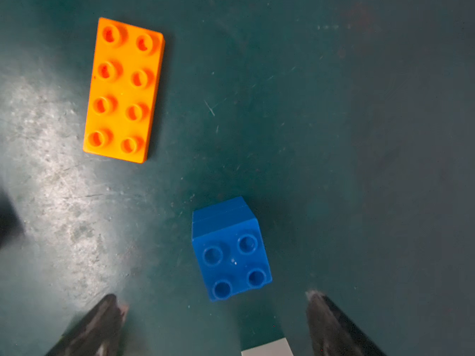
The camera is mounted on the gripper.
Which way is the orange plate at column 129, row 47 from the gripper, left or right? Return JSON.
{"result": "left"}
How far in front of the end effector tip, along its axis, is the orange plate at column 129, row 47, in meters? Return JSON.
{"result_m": 0.076}
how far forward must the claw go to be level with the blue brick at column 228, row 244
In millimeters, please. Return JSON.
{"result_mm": 25}
